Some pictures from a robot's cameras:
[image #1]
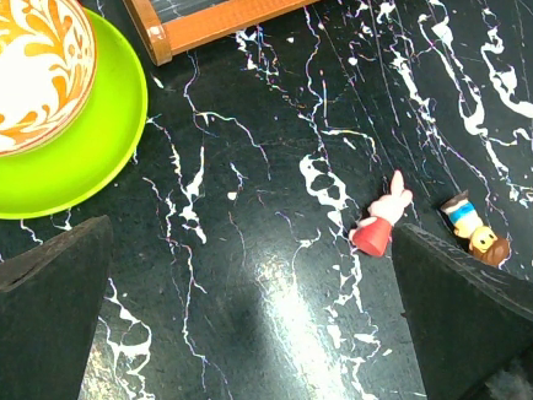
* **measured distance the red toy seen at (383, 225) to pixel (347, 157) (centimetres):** 6
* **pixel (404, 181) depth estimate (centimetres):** 34
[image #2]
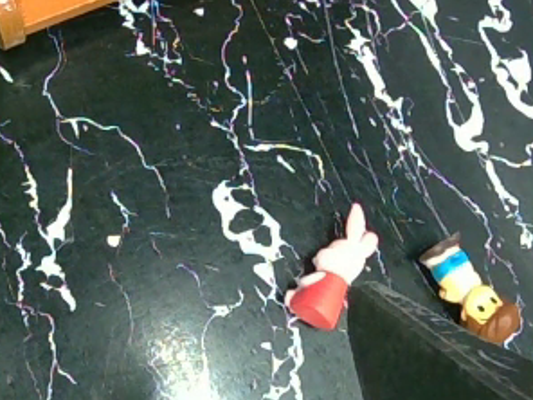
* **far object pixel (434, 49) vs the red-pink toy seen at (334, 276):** pixel (434, 49)
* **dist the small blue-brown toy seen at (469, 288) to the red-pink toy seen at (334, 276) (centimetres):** 6
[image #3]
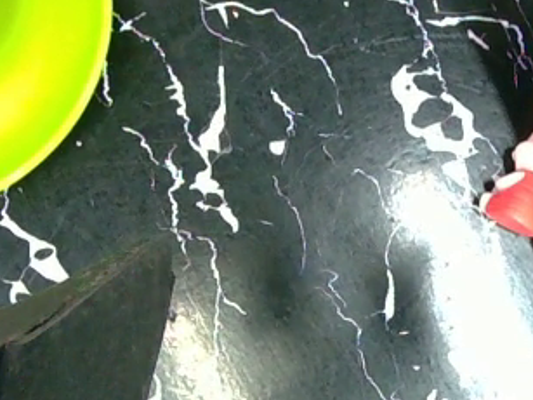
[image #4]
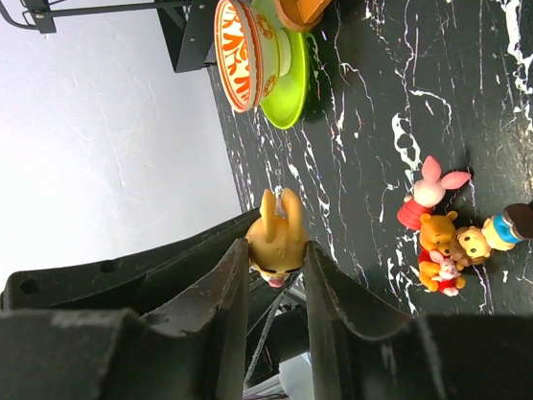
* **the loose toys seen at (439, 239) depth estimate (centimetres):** 23
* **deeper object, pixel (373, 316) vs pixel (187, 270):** pixel (187, 270)
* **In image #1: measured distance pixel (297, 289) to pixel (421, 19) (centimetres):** 23
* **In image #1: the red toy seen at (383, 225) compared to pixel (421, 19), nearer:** red toy seen at (383, 225)
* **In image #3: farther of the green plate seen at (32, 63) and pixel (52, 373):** green plate seen at (32, 63)
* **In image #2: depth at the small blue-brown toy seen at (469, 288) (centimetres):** 33
